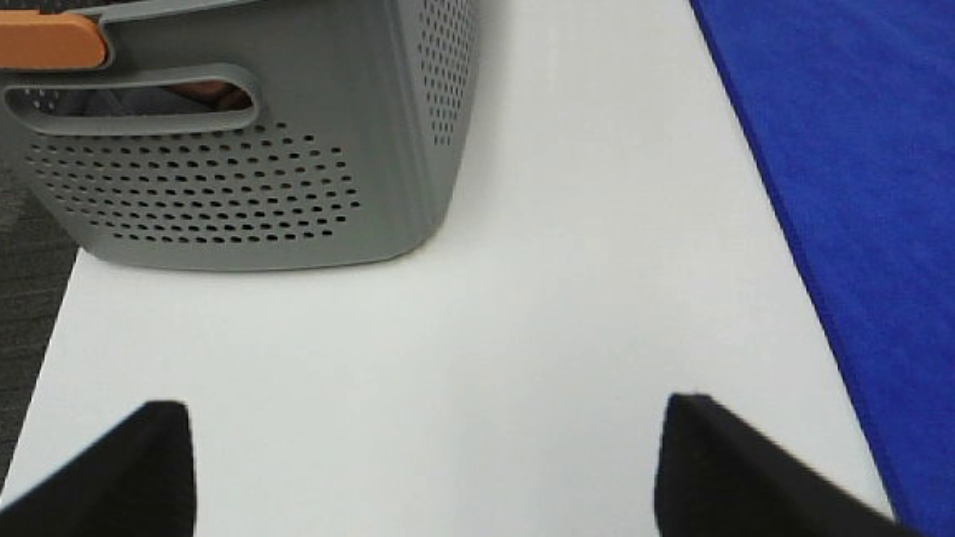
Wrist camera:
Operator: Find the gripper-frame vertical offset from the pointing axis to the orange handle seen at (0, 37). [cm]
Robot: 3.2 centimetres up.
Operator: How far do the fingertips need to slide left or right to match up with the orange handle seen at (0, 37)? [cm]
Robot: 16.6 centimetres left.
